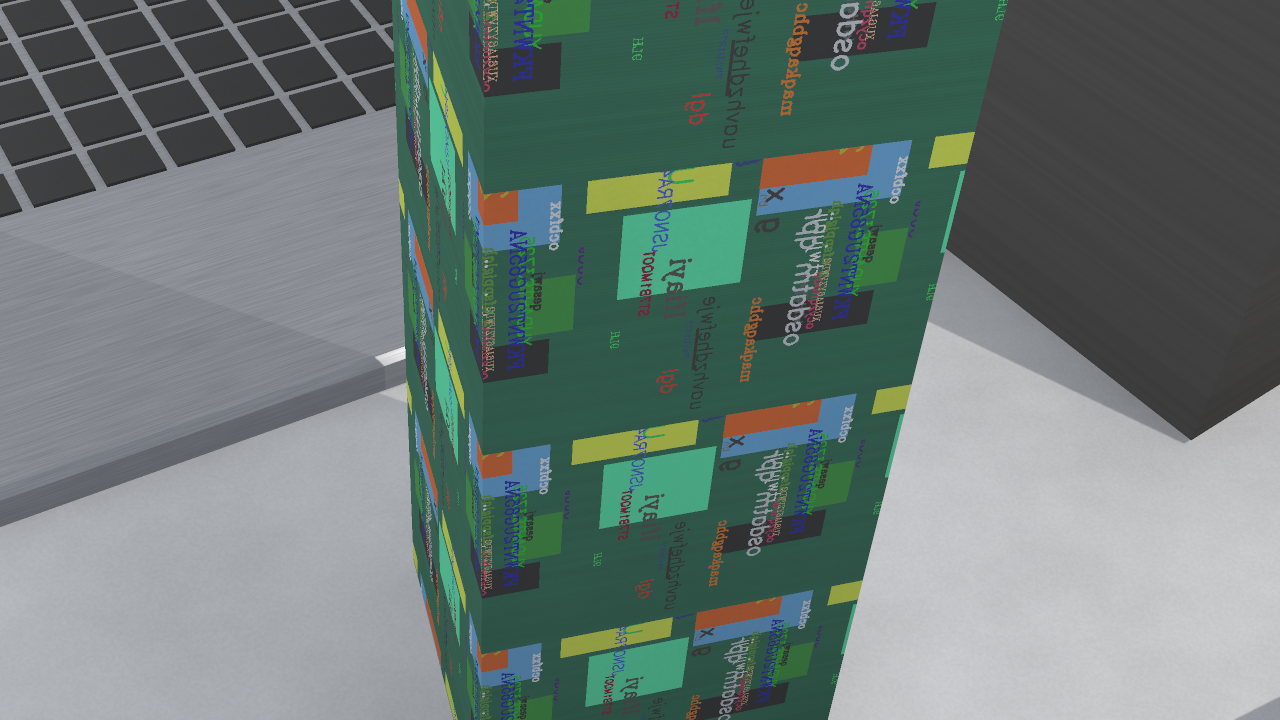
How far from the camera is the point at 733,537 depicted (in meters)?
0.29

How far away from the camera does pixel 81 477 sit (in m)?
0.38

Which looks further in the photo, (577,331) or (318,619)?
(318,619)

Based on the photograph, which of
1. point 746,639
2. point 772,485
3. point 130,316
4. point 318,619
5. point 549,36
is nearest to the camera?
point 549,36

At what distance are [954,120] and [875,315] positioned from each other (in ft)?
0.12

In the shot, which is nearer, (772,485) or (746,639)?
(772,485)

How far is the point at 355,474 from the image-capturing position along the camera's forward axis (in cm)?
39.8

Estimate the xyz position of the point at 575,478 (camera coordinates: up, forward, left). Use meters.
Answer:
(-0.019, 0.269, 0.010)

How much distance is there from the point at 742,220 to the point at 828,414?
4.8 cm

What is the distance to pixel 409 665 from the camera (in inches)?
14.20

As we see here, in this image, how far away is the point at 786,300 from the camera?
25.5 centimetres

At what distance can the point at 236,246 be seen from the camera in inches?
17.07

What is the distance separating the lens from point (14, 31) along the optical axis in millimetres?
494

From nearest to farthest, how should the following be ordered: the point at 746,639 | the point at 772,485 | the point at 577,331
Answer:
the point at 577,331, the point at 772,485, the point at 746,639

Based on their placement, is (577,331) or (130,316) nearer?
(577,331)

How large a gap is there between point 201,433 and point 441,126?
16.6 centimetres

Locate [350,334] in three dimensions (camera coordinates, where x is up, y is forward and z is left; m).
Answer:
(0.006, 0.414, 0.070)

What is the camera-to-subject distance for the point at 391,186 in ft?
1.49

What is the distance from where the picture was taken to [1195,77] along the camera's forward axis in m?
0.38

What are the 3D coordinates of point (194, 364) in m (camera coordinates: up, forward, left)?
(-0.001, 0.403, 0.104)

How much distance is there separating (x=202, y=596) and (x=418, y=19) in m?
0.16

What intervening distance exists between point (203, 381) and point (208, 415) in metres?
0.01

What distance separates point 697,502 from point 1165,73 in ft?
0.56
